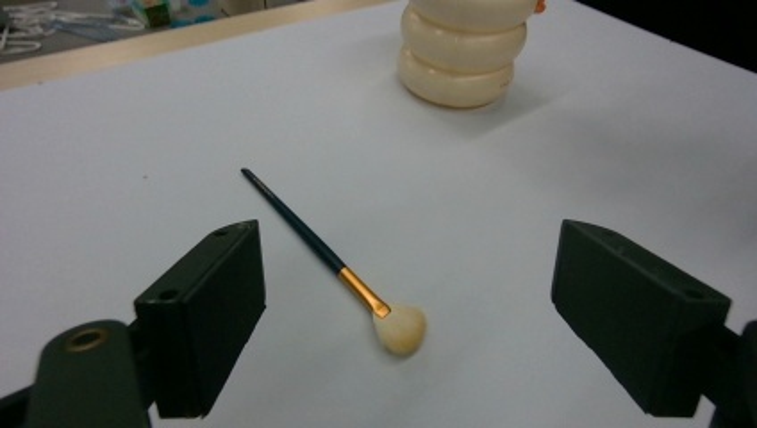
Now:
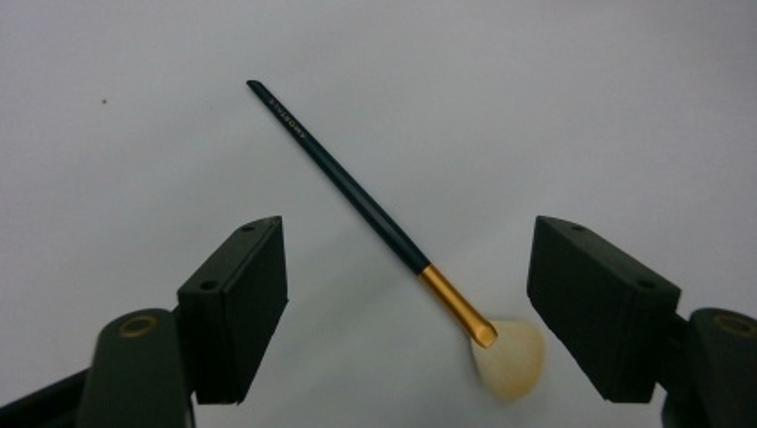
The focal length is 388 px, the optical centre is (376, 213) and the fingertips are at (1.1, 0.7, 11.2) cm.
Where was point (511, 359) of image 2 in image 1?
[400, 323]
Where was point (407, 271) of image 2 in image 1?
[332, 275]
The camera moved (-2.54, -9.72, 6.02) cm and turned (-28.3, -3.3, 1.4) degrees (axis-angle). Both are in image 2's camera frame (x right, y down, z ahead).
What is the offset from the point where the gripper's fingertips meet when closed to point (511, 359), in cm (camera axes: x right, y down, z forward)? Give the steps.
Same point in image 1: (400, 323)
Lens distortion: small
With the camera's turn undone = (400, 323) rotated by (28.3, 3.3, -1.4) degrees = (423, 126)
Shift in y = 126 - 359 = -233 px
Pixels from centre = 126 - 213 = -87 px
Depth = (focal length * move down - pixels from centre * move ahead) / shift = (388 * (-9.72) - (-87) * 6.02) / (-233) = (-3771.36 - (-523.74)) / (-233) = -3247.62 / (-233) = 13.9 cm
Right of the camera = (x - centre x) * depth / focal length = (511 - 376) * 13.9 / 388 = 4.8 cm
Down from the camera = (y - centre y) * depth / focal length = (359 - 213) * 13.9 / 388 = 5.2 cm
From the fingertips = (right, down, depth) - fingertips = (4.8, 5.2, 13.9) - (1.1, 0.7, 11.2) = (3.7, 4.5, 2.7) cm
Is that point where the fingertips would close? no
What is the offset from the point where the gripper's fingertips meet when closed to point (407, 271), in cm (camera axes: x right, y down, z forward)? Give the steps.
Same point in image 1: (332, 275)
Lens distortion: small
With the camera's turn undone = (332, 275) rotated by (28.3, 3.3, -1.4) degrees = (353, 79)
Shift in y = 79 - 271 = -192 px
Pixels from centre = 79 - 213 = -134 px
Depth = (focal length * move down - pixels from centre * move ahead) / shift = (388 * (-9.72) - (-134) * 6.02) / (-192) = (-3771.36 - (-806.68)) / (-192) = -2964.68 / (-192) = 15.4 cm
Right of the camera = (x - centre x) * depth / focal length = (407 - 376) * 15.4 / 388 = 1.2 cm
Down from the camera = (y - centre y) * depth / focal length = (271 - 213) * 15.4 / 388 = 2.3 cm
From the fingertips = (right, down, depth) - fingertips = (1.2, 2.3, 15.4) - (1.1, 0.7, 11.2) = (0.1, 1.6, 4.2) cm
Is that point where the fingertips would close? no
